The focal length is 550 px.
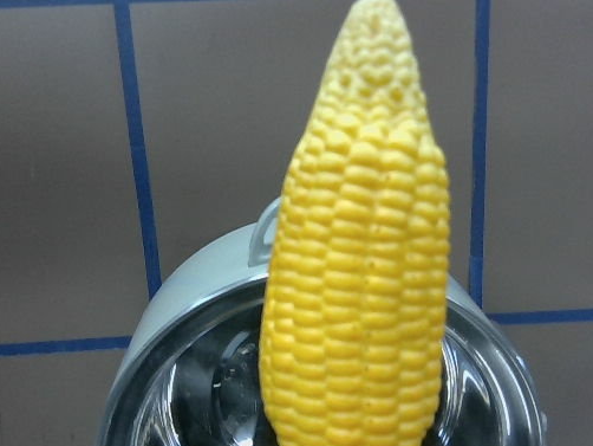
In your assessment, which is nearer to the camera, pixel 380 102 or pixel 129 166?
pixel 380 102

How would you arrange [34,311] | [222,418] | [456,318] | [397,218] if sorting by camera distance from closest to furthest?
[397,218], [456,318], [222,418], [34,311]

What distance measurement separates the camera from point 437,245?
116 millimetres

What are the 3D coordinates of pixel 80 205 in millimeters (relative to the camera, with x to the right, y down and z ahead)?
(-149, -12, 378)

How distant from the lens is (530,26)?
1.209ft

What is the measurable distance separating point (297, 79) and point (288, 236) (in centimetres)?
26.6

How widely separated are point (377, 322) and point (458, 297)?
0.598 ft

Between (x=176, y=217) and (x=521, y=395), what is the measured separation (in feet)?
0.801

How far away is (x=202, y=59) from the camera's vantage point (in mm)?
363

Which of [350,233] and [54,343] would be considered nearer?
[350,233]

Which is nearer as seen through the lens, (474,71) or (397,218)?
(397,218)

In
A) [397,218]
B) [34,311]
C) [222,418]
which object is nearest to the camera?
[397,218]

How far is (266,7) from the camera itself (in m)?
0.359

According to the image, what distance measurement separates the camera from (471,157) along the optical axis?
385mm

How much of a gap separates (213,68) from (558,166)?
9.84 inches

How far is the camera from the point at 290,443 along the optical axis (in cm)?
12.3

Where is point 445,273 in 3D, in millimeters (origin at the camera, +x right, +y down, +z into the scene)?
(32, 11, 118)

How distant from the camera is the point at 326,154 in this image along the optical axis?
0.116 meters

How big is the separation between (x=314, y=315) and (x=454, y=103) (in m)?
0.297

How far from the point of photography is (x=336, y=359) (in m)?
0.116

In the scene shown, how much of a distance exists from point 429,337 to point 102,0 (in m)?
0.327

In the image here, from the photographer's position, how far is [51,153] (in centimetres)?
37.1

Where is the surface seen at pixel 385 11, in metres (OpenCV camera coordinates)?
(0.019, -0.046, 0.120)
